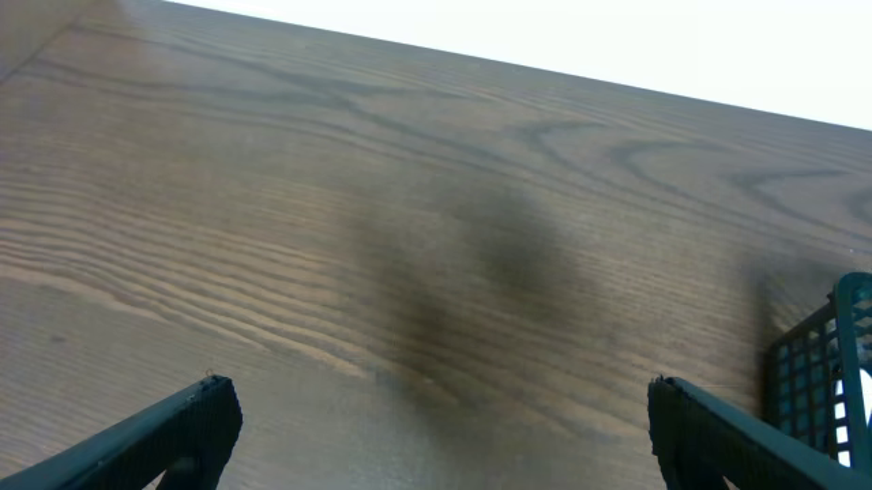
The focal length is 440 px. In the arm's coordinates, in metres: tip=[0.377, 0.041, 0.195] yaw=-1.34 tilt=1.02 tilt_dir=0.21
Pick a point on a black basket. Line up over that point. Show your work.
Black basket: pixel (819, 355)
Going straight down, the gripper lands at: (425, 479)
Offset right in the picture: about 0.237 m
Offset up in the picture: about 0.064 m
Picture right, in the arm's axes = (cos(yaw), sin(yaw)) = (cos(-1.34), sin(-1.34)) = (0.229, -0.973)
Picture up, in the arm's axes = (-sin(yaw), cos(yaw)) = (0.973, 0.229)
Move = offset right * picture right + offset up * picture up = 0.237 * (0.229, -0.973) + 0.064 * (0.973, 0.229) = (0.117, -0.216) m
Goal = tip + move = (0.377, 0.041) + (0.117, -0.216) = (0.494, -0.175) m
Distance to move = sqrt(0.117^2 + (-0.216)^2) = 0.246 m
Lined up to begin with (within 0.02 m)? 0.246 >= 0.02, so no
